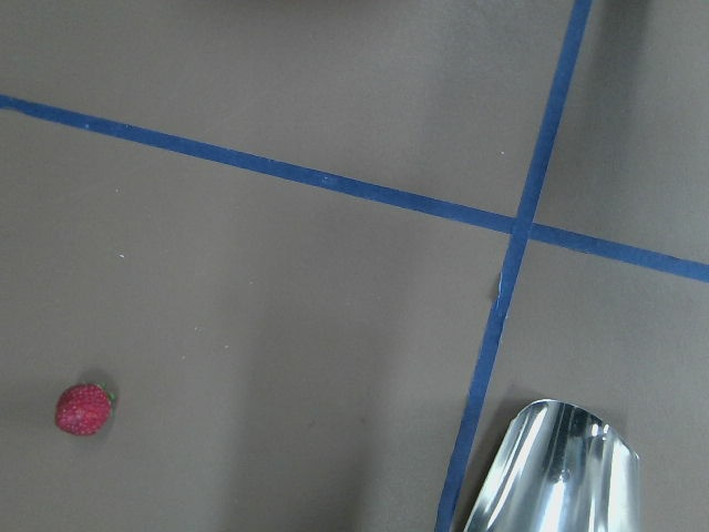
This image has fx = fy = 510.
Input: Depth reading at the spot at pixel (238, 347)?
[a] 6.7 inches
[b] 3.6 inches
[c] 12.7 inches
Output: c
Input: Would you say the spot at pixel (276, 242) lies more than 8.3 inches from where the camera is?
[a] Yes
[b] No
Output: a
Input: For this image, determine the depth of the spot at pixel (277, 259).
[a] 8.7 inches
[b] 12.6 inches
Output: b
Input: What distance is the spot at pixel (573, 495) from the camera at?
[a] 22.8 inches
[b] 11.1 inches
Output: b
Input: Let me check the distance from the spot at pixel (276, 242) to the spot at pixel (238, 347).
[a] 0.8 inches
[b] 2.8 inches
[c] 0.4 inches
[d] 1.5 inches
Output: b
